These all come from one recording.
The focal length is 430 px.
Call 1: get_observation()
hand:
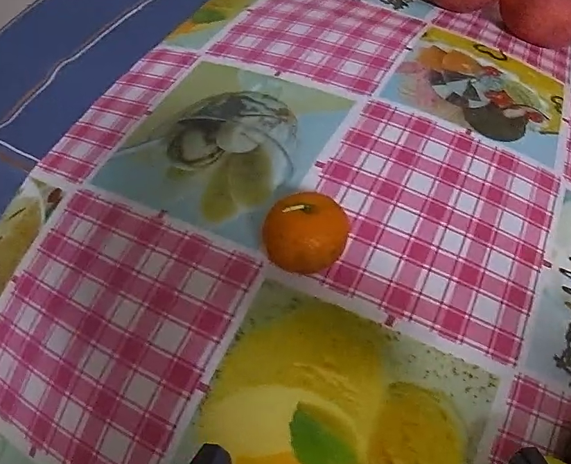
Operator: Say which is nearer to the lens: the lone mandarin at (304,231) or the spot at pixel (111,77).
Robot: the lone mandarin at (304,231)
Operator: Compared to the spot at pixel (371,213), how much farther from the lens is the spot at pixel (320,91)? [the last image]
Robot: roughly 0.048 meters
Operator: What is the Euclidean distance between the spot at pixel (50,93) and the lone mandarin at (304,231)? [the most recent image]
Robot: roughly 0.250 meters
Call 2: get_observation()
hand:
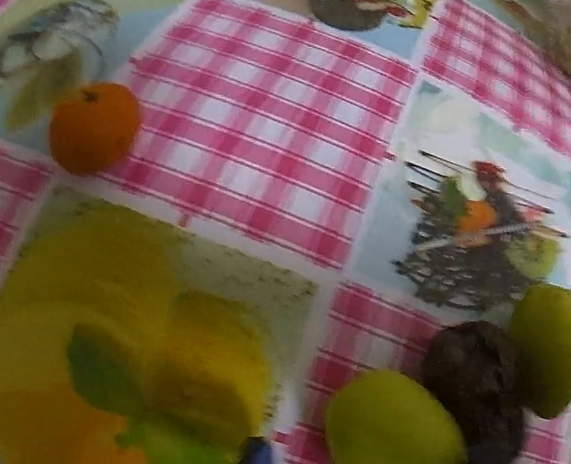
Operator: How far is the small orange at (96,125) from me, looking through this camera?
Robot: roughly 0.137 meters
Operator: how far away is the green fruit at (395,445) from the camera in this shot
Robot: roughly 0.096 meters
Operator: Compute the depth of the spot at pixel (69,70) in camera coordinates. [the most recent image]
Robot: roughly 0.176 meters
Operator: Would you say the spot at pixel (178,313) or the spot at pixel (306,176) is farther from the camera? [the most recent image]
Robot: the spot at pixel (306,176)
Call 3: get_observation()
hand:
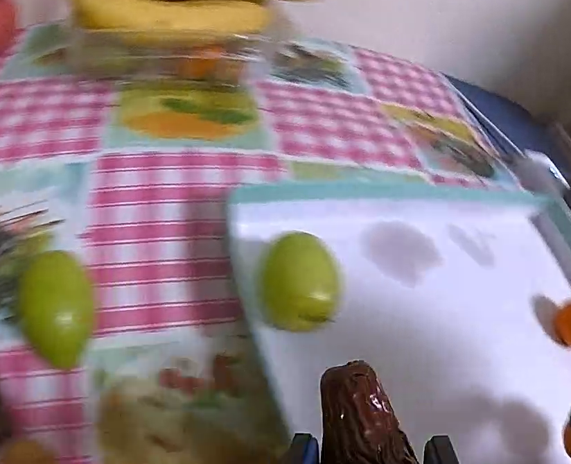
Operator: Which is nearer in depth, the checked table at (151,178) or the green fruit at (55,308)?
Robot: the green fruit
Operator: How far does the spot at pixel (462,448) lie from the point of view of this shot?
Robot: roughly 0.187 meters
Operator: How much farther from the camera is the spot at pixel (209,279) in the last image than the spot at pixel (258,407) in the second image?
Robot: 0.091 meters
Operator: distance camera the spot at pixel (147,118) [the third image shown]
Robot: roughly 0.289 meters
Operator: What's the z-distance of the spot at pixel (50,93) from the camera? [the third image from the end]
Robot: roughly 0.284 meters
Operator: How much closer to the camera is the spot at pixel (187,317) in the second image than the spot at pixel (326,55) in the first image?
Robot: 0.133 meters
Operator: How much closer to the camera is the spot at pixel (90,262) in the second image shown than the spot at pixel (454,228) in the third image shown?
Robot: 0.158 meters
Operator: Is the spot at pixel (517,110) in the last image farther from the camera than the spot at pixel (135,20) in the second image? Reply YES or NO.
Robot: YES
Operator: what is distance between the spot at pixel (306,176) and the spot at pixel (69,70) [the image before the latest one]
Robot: roughly 0.128 meters
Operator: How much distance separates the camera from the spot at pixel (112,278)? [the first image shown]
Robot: roughly 0.194 meters
